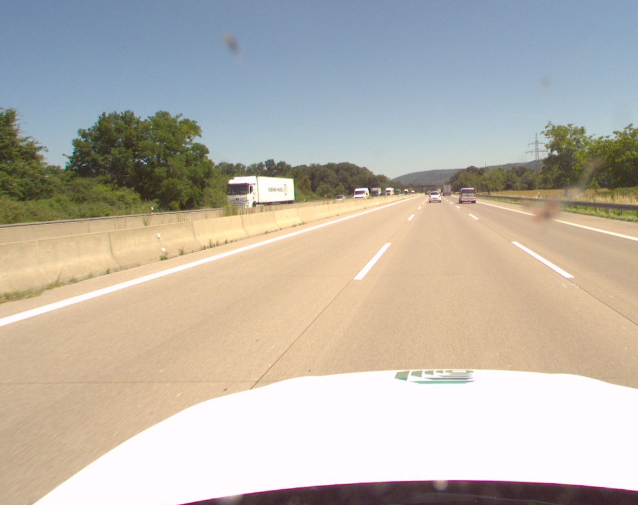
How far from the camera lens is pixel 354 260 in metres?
11.1

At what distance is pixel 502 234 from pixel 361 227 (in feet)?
22.9

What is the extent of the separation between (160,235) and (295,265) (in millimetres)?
4198

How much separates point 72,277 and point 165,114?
60.9 meters

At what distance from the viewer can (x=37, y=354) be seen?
18.6 feet

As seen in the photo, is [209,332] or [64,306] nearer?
[209,332]

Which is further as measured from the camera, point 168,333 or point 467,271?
point 467,271

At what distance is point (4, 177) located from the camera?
4641cm

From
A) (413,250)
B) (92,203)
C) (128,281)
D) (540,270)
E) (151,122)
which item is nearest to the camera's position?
(540,270)

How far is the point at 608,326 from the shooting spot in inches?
191

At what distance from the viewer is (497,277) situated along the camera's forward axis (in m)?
8.10

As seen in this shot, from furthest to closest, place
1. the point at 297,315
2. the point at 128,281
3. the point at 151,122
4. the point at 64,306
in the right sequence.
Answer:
1. the point at 151,122
2. the point at 128,281
3. the point at 64,306
4. the point at 297,315

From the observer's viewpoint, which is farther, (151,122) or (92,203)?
(151,122)

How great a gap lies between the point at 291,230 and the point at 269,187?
38.6 m

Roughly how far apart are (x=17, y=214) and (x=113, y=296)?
39219mm

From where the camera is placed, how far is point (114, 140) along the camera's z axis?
59.9 meters

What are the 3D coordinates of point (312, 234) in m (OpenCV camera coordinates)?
(-0.07, -0.70, 18.82)

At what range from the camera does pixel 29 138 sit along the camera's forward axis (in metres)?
51.0

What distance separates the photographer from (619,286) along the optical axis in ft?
22.3

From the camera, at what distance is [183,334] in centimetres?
596

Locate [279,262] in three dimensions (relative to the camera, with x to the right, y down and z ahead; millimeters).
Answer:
(-752, 190, 11305)

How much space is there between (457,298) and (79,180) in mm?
53207

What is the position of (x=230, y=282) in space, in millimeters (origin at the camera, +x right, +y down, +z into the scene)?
(-1404, 470, 9090)
